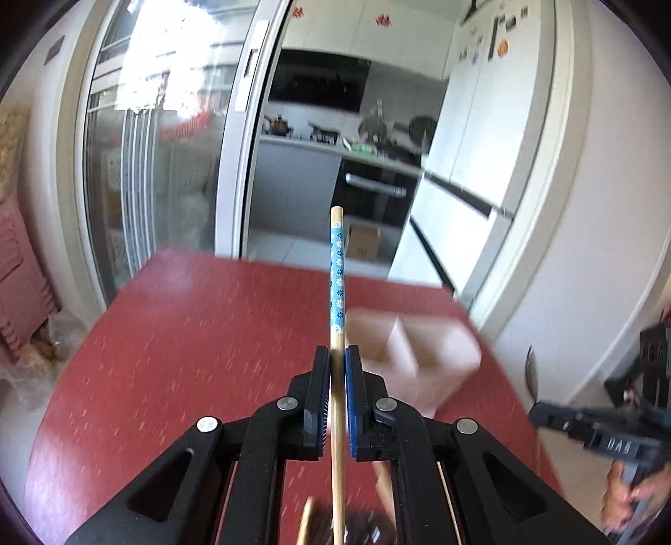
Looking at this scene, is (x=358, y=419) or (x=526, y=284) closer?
(x=358, y=419)

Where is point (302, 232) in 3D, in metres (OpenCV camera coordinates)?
(-0.293, -0.441, 2.077)

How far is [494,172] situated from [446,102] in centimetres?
80.9

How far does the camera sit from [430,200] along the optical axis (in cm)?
115.1

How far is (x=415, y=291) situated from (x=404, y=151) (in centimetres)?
157.6

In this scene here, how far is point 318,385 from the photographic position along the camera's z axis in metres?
0.090

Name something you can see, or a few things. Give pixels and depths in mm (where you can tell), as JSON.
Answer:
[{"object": "white wall", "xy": [587, 252]}, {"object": "blue flowered band", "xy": [336, 268]}, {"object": "red table", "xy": [176, 361], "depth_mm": 303}]

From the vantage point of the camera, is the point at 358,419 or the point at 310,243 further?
the point at 310,243

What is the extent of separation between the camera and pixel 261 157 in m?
1.749

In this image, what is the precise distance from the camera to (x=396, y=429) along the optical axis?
67mm

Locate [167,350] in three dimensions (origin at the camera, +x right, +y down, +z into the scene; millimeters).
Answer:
(-250, 93, 312)

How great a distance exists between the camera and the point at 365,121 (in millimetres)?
1982

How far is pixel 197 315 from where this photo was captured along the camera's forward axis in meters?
0.390

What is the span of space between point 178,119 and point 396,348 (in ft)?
2.202

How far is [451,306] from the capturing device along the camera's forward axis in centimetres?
60.4

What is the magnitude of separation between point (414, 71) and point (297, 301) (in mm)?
2067

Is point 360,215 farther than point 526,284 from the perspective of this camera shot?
Yes

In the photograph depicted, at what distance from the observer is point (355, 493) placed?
0.708 feet
